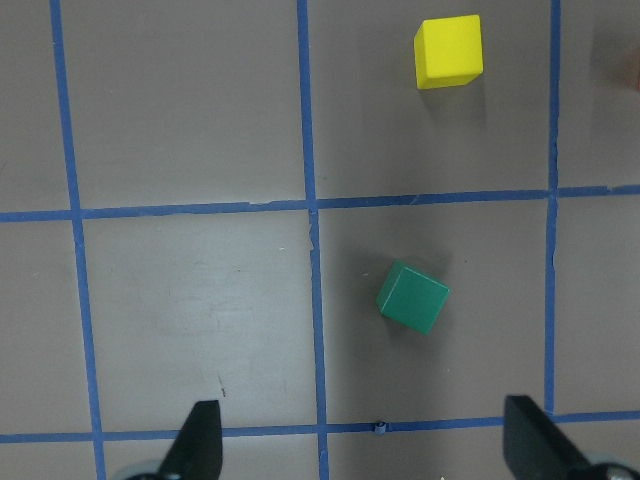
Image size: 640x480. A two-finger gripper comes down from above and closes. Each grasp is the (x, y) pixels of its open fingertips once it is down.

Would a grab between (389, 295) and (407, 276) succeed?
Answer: No

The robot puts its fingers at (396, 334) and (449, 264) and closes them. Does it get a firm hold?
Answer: Yes

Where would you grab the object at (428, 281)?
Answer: [[370, 281], [449, 306]]

